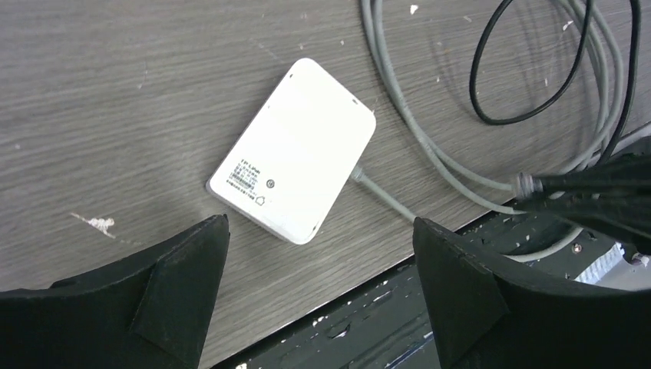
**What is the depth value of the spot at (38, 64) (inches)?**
6.6 inches.

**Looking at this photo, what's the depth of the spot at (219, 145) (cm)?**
20.3 centimetres.

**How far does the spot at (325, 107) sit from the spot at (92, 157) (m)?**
0.134 metres.

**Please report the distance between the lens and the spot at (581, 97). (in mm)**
382 millimetres.

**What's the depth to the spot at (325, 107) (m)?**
0.211 metres.

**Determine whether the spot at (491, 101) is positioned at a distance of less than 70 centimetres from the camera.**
Yes.

